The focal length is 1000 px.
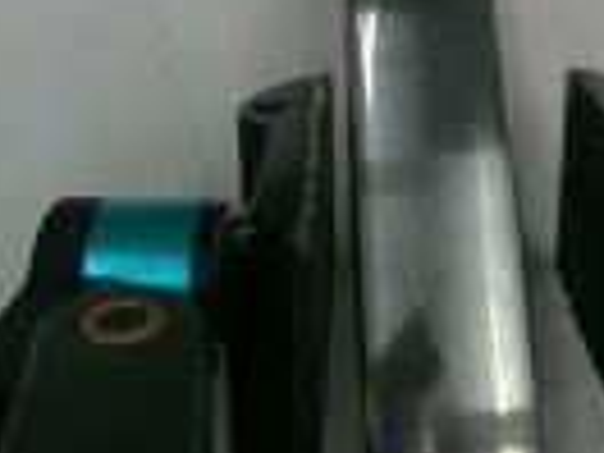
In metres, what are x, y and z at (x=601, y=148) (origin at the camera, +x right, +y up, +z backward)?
(0.026, 0.007, -0.085)

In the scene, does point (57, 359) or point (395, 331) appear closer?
point (57, 359)

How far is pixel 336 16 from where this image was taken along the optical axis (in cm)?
11.6

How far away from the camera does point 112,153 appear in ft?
0.39

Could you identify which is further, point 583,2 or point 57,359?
point 583,2

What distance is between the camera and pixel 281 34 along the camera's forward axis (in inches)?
4.71

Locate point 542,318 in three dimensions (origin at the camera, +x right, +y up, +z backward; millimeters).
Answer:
(23, -9, -95)

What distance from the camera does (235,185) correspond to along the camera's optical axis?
11.4cm

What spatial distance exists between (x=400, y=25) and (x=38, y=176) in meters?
0.05

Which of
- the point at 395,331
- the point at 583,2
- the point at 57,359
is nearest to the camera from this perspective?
the point at 57,359

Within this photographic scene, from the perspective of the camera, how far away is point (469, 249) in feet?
0.29

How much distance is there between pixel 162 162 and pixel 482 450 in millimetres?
52

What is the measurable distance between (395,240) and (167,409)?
3.5 centimetres

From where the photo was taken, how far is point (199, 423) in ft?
0.20

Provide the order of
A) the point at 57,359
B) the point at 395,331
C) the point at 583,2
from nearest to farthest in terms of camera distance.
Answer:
the point at 57,359, the point at 395,331, the point at 583,2

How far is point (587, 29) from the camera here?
11.7cm

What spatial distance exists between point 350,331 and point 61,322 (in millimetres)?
34

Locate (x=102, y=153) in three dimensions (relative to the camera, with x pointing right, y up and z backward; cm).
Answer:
(-2.3, 0.9, -11.8)

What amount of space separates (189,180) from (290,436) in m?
0.05

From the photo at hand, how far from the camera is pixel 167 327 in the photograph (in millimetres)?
69

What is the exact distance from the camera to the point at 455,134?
0.09 meters

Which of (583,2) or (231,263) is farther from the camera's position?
(583,2)
